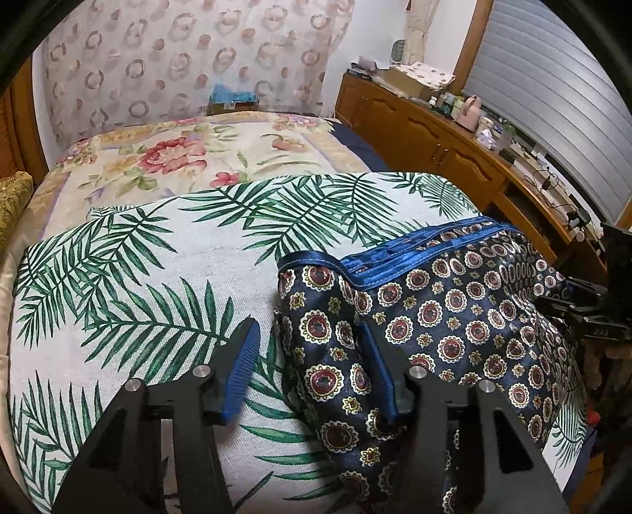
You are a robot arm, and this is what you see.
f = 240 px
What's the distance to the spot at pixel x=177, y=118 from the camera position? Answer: approx. 1319 millimeters
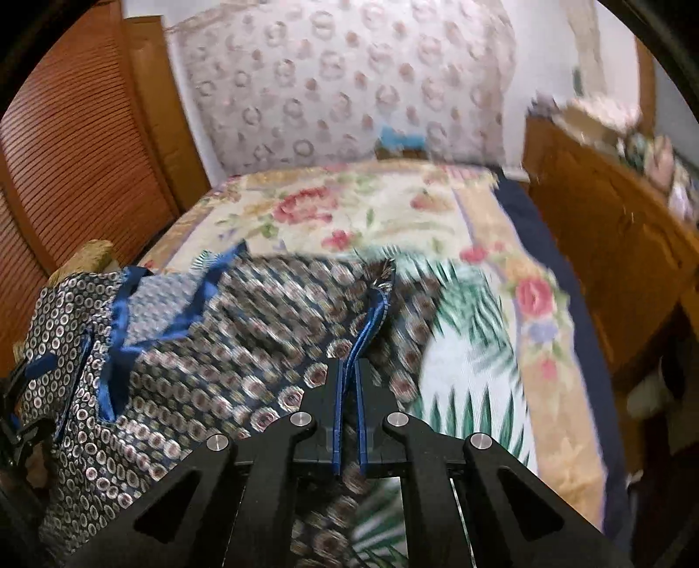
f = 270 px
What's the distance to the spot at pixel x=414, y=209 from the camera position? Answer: approx. 819 millimeters
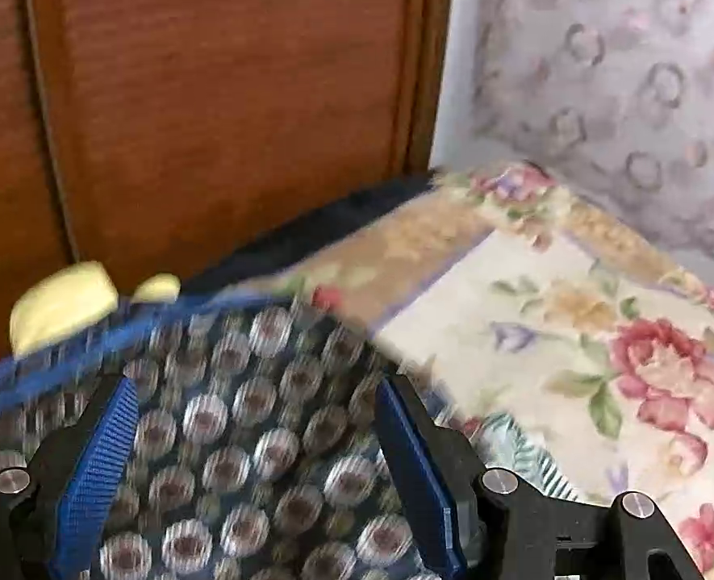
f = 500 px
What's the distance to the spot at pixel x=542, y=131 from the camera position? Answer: approx. 1659 millimeters
